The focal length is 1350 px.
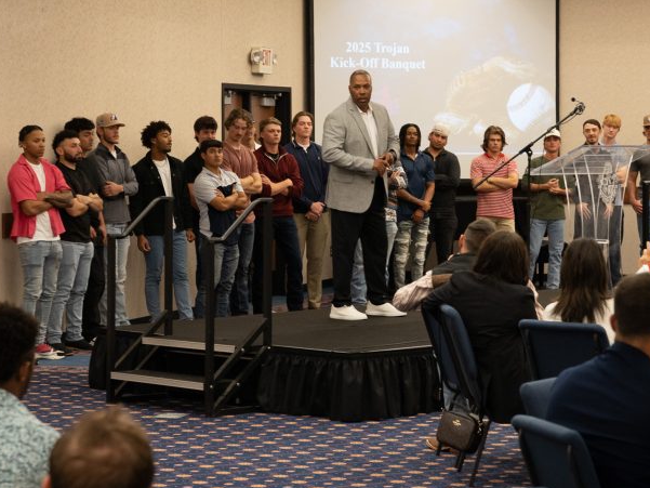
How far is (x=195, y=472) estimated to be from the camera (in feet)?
21.2

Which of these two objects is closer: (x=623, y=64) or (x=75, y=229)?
(x=75, y=229)

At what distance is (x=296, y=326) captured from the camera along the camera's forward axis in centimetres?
897

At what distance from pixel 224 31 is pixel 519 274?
274 inches

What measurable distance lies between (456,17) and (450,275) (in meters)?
8.34

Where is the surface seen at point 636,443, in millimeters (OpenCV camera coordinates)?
(778, 497, 3348)

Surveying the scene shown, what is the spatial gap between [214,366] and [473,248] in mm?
2038

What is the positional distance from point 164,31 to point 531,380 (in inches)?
271

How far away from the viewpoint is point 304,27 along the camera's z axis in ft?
45.4

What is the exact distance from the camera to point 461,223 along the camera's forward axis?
45.6ft

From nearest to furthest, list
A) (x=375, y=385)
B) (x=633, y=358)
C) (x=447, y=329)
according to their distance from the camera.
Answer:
(x=633, y=358) < (x=447, y=329) < (x=375, y=385)

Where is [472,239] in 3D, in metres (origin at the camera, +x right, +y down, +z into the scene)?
(0.75, -0.02, 6.82)

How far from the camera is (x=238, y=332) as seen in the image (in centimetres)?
867

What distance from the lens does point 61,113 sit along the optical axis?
1073 cm

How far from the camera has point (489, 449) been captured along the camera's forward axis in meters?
6.91

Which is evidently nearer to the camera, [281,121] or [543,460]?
[543,460]

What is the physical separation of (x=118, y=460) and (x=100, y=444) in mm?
41

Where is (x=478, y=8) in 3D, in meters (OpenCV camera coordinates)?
(1.66, -2.55, 14.55)

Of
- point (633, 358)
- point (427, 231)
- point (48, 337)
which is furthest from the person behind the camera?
point (427, 231)

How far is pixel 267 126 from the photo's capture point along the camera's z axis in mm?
11373

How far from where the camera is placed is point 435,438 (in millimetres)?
6949

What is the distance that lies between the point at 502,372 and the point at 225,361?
2.35m

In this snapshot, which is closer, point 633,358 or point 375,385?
point 633,358
